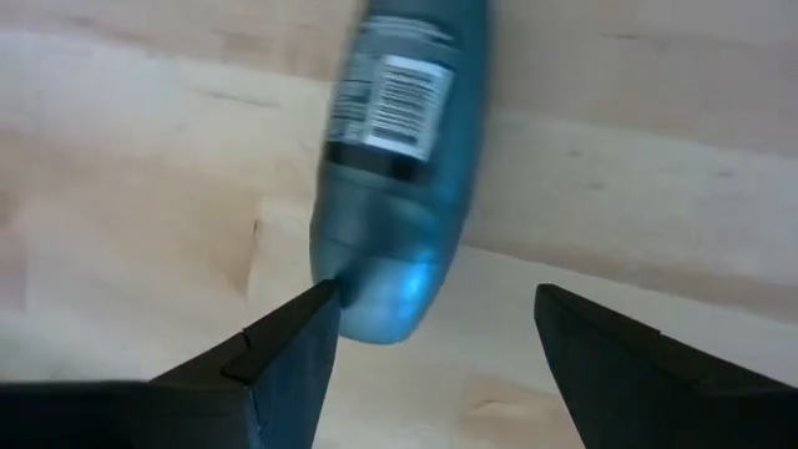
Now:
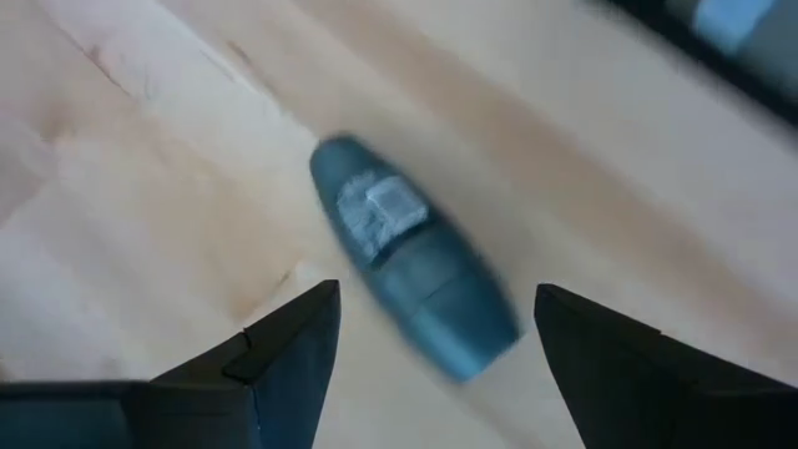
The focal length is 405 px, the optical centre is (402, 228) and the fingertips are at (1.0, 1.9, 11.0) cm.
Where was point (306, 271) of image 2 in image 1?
[272, 209]
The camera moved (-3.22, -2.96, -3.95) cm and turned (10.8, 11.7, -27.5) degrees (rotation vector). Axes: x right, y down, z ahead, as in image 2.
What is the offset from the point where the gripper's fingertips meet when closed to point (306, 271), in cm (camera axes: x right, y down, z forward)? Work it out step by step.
Same point in image 1: (272, 209)
Lens distortion: small
With the camera's turn undone = (272, 209) rotated by (-10.8, -11.7, 27.5) degrees = (185, 201)
Shift in x = 185 − 306 = -121 px
Pixels from centre = 185 − 402 = -217 px
Depth = (focal length × move right − pixels from centre × move ahead) / shift = (405 × (-3.22) − (-217) × (-3.95)) / (-121) = (-1304.1 − 857.15) / (-121) = -2161.25 / (-121) = 17.9 cm
Right of the camera = (x − centre x) × depth / focal length = (306 − 402) × 17.9 / 405 = -4.2 cm
Down from the camera = (y − centre y) × depth / focal length = (271 − 228) × 17.9 / 405 = 1.9 cm
From the fingertips = (right, down, depth) − fingertips = (-4.2, 1.9, 17.9) − (1.0, 1.9, 11.0) = (-5.2, 0.0, 6.9) cm
Between the fingers? no
